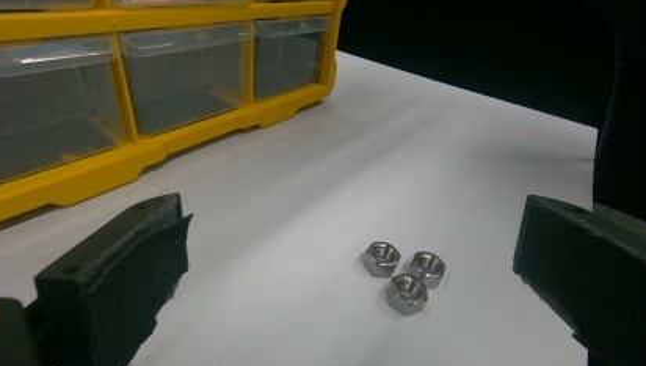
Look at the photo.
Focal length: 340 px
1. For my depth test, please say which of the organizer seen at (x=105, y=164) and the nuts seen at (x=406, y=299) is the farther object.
the organizer
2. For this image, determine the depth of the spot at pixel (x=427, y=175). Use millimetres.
337 mm
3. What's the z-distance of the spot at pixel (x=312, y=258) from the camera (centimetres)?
22.8 cm
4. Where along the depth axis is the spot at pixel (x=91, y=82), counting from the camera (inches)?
8.8 in
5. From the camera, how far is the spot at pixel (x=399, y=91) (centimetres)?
52.0 cm
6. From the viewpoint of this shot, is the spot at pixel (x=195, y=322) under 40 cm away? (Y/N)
Y
